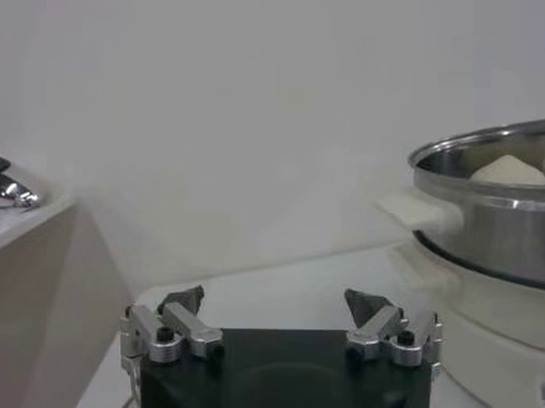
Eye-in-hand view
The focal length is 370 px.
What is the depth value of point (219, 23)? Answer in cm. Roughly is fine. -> 57 centimeters.
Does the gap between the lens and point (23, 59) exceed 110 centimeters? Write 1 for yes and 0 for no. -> 0
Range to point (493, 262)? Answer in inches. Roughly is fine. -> 11 inches.
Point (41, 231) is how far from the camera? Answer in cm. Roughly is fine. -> 66 centimeters.
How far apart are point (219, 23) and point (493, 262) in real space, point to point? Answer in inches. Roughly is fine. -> 20 inches.
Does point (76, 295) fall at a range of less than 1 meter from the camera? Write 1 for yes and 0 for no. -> 1
